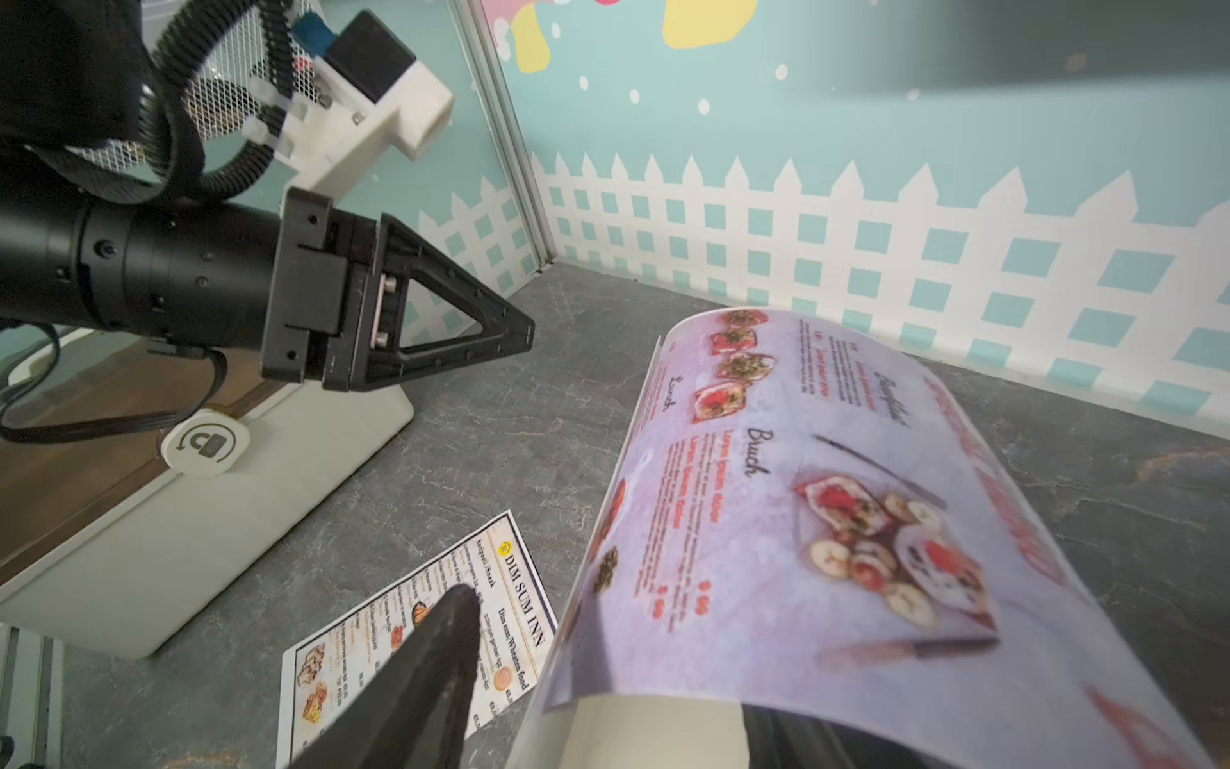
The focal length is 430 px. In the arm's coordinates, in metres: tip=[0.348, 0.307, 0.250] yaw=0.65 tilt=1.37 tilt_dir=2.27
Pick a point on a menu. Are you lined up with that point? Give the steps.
Menu: pixel (335, 661)
Going straight down, the gripper lands at: (607, 618)
Error right in the image: about -0.275 m
Error up in the image: about 0.093 m (measured parallel to the ground, though from here the point appears below the landing spot)
Image right, in the arm's axes = (cos(yaw), sin(yaw)) = (cos(0.65), sin(0.65)) = (0.796, 0.605)
Image up, in the arm's axes = (-sin(yaw), cos(yaw)) = (-0.605, 0.796)
Move = error right * image right + error up * image up = -0.275 * (0.796, 0.605) + 0.093 * (-0.605, 0.796) = (-0.275, -0.092) m
New position = tip + move = (0.348, 0.307) + (-0.275, -0.092) = (0.073, 0.215) m
Distance to move = sqrt((-0.275)^2 + (-0.092)^2) = 0.290 m
Lined up (within 0.02 m)? 0.290 >= 0.02, so no
